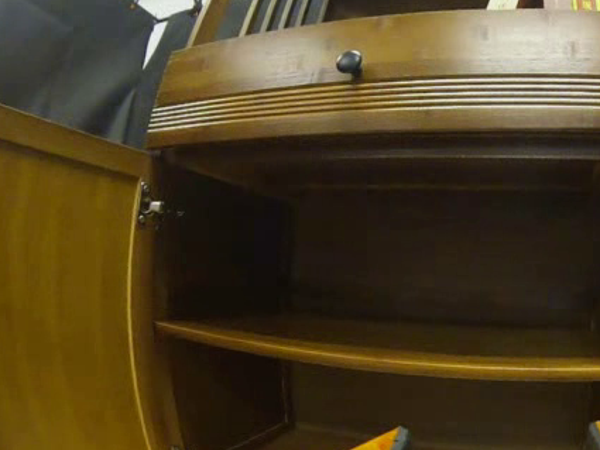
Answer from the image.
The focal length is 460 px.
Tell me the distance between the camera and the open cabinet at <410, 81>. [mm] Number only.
399
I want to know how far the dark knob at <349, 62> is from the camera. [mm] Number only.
413
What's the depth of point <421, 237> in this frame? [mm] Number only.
789
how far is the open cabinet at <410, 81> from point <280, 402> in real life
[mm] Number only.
765
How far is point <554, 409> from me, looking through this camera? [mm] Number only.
663
